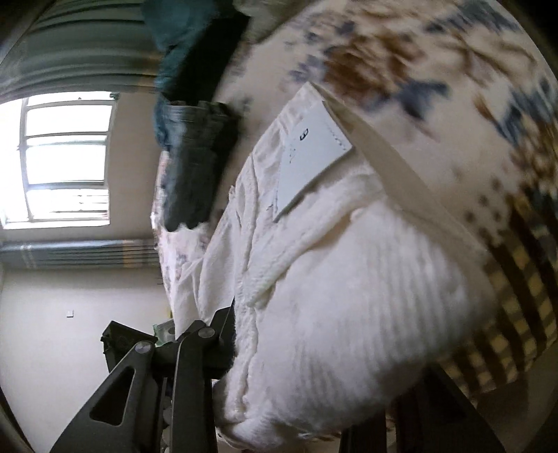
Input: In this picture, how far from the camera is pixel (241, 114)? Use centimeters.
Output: 40.6
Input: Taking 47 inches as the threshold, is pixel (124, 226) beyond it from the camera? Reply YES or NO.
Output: YES
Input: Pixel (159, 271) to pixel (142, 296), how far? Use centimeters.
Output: 42.7
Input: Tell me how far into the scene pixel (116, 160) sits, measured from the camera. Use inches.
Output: 55.3
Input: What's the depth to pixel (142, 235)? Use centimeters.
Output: 213.9
